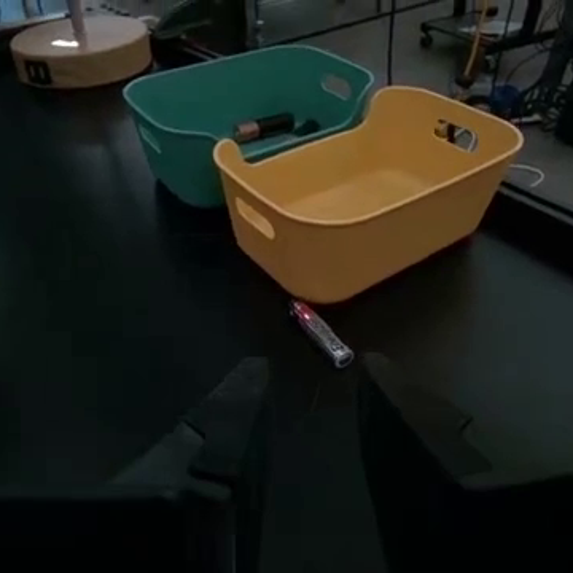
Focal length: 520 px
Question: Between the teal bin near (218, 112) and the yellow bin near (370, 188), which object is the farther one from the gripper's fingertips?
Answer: the teal bin

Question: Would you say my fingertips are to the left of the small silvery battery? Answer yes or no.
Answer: yes

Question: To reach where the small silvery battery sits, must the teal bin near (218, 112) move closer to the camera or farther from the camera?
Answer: closer

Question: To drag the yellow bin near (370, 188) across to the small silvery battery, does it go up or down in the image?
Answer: down

